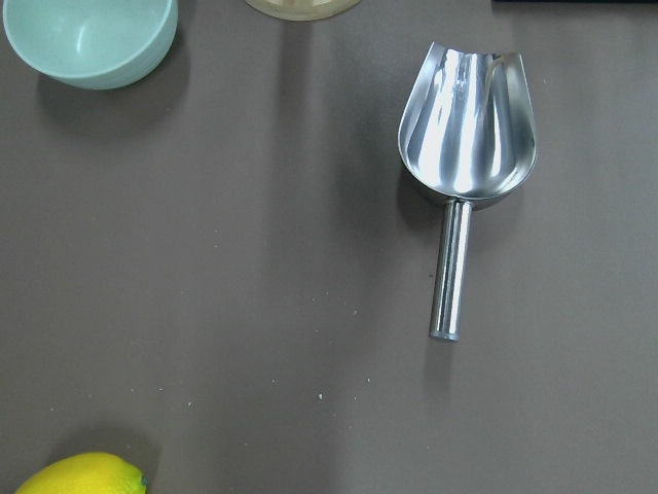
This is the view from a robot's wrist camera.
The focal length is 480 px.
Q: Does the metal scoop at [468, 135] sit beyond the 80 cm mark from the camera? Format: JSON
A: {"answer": false}
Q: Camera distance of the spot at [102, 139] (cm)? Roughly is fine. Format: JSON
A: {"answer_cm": 40}
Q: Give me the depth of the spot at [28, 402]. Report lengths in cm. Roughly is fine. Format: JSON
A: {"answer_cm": 36}
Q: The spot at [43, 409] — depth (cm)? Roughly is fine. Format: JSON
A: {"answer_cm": 36}
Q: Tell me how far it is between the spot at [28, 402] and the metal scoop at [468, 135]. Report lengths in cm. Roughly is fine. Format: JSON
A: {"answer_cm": 39}
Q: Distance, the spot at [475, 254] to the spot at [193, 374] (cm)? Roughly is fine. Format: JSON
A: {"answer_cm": 23}
